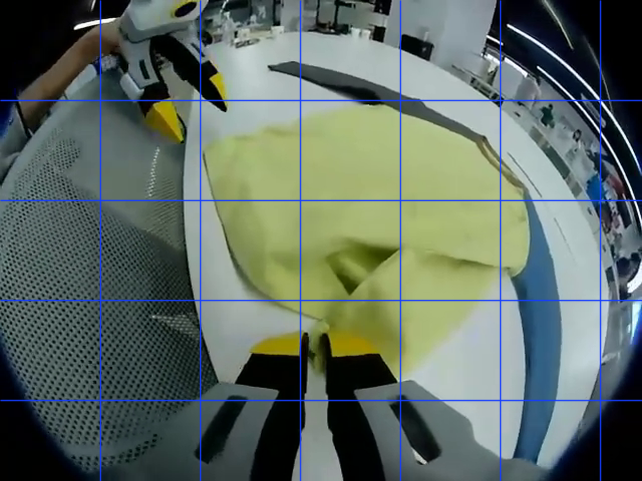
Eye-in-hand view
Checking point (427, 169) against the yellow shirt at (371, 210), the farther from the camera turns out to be point (427, 169).
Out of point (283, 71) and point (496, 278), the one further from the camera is point (283, 71).
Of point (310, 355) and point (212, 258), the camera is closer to point (310, 355).
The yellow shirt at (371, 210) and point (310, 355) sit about 11 cm from each other.
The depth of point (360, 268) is 13 cm.
